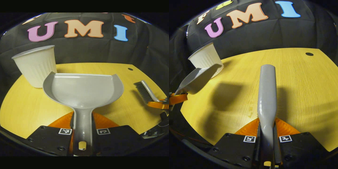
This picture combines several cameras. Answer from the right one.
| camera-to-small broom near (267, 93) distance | 11.7 centimetres |
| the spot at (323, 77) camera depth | 18.4 centimetres |
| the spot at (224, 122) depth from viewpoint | 19.2 centimetres |
